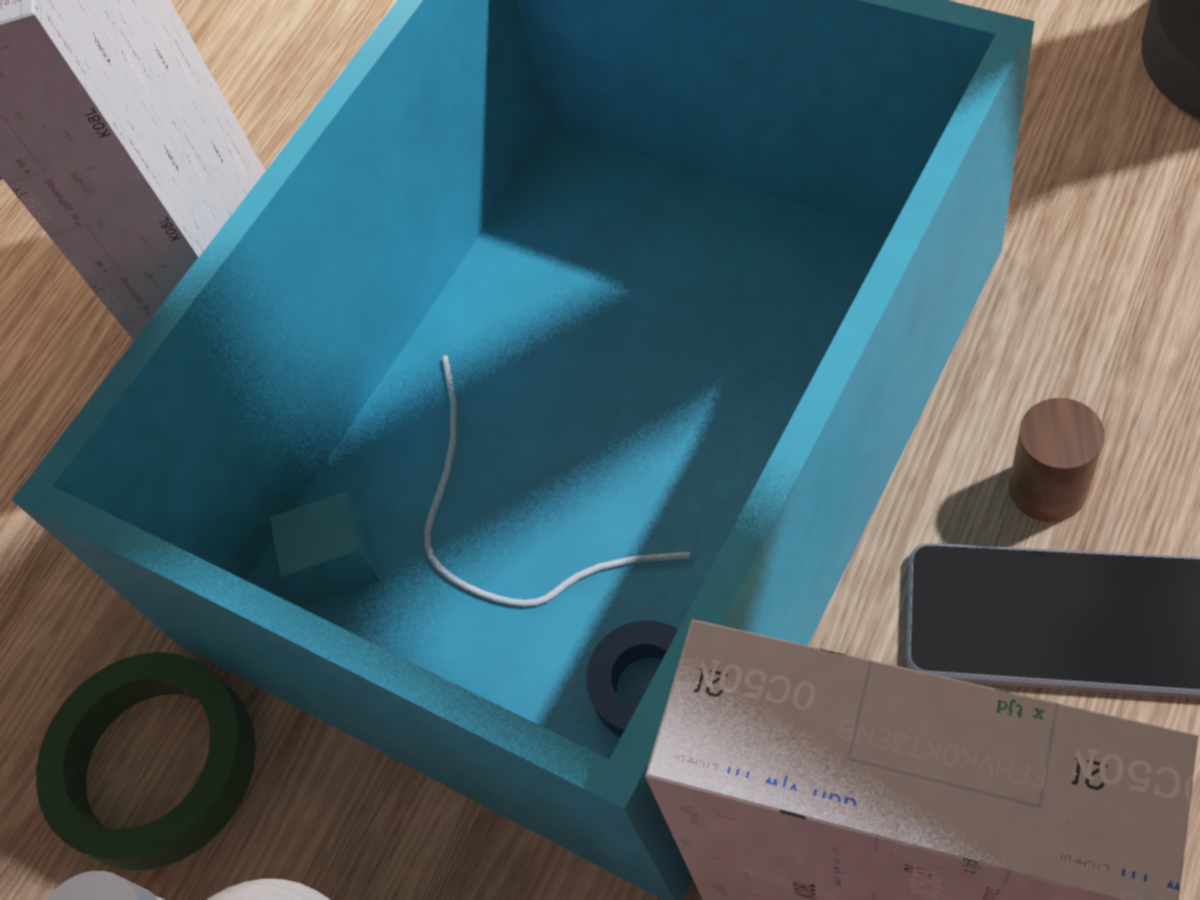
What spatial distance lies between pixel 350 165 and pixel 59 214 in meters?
0.144

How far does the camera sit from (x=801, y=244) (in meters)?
0.796

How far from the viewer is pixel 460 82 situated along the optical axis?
0.760 meters

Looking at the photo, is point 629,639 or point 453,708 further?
point 629,639

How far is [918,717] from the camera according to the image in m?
0.436

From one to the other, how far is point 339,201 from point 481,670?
248 millimetres

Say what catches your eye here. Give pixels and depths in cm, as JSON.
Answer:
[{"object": "cylinder", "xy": [1055, 459], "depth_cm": 64.6}]

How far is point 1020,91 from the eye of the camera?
659 millimetres

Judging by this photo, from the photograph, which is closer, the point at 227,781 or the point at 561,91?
the point at 227,781

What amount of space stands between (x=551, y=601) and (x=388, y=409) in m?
0.158

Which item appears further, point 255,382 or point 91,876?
point 255,382

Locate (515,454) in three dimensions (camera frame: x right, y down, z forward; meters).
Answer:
(-0.046, 0.002, 0.758)

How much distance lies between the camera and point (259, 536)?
74.4 centimetres

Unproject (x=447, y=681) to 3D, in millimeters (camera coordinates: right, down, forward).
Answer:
(-57, 86, 518)

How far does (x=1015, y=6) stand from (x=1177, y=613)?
412mm

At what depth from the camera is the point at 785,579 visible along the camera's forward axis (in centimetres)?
58.2

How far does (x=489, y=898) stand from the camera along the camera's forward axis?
0.645 meters

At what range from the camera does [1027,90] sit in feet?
2.719
